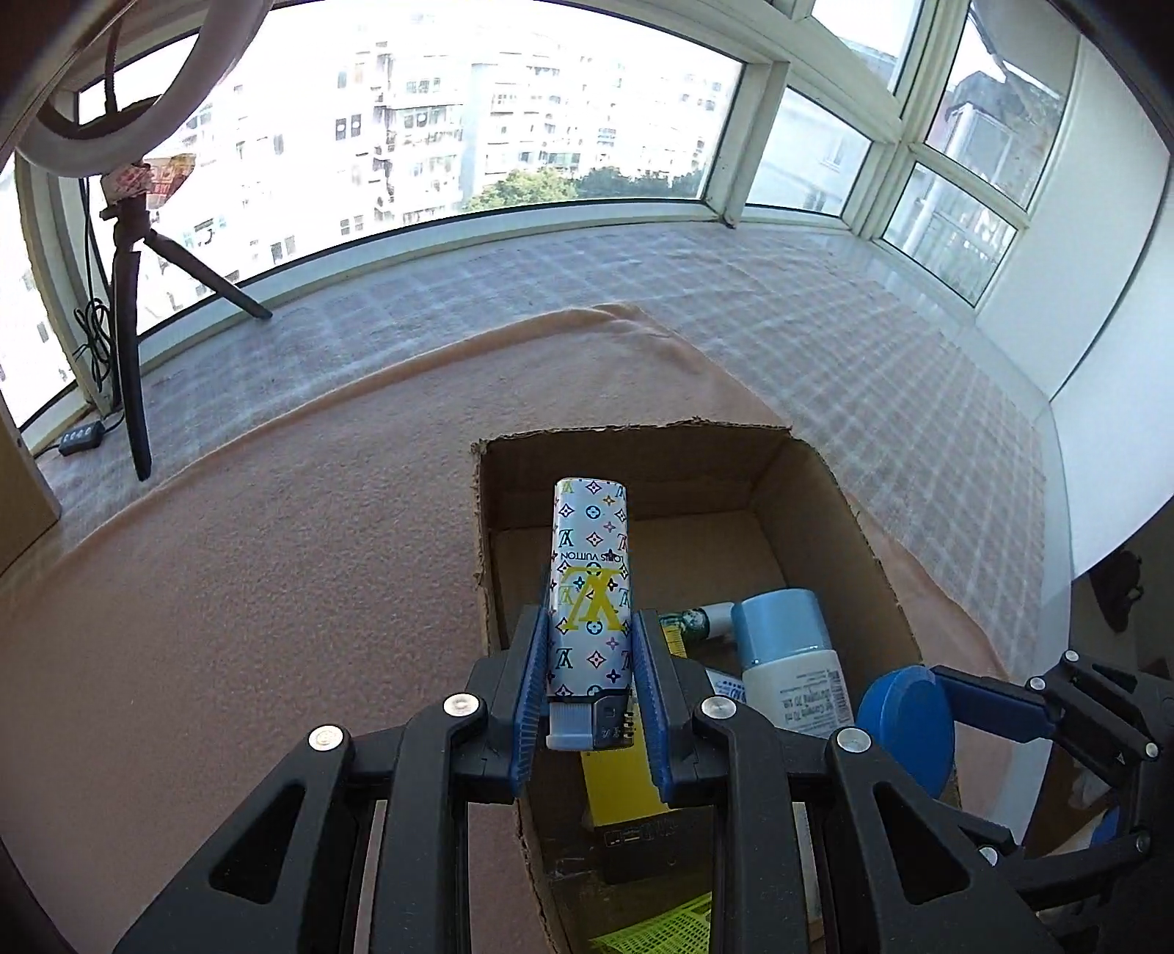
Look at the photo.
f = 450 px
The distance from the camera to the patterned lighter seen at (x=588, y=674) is 11 centimeters.
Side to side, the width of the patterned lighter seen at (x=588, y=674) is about 2 centimeters.
